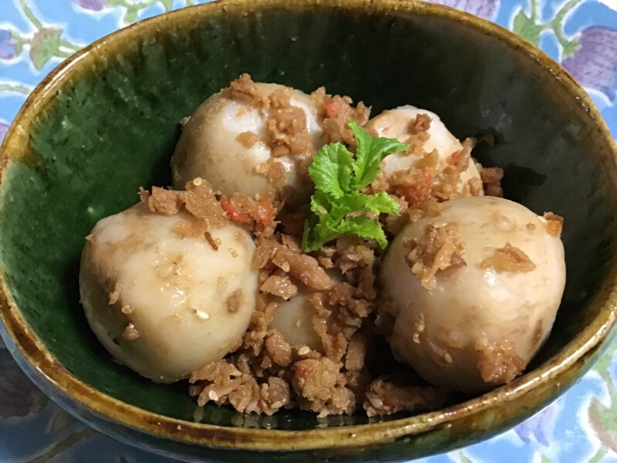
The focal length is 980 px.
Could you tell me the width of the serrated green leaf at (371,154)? 15 millimeters
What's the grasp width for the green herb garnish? 26 millimeters
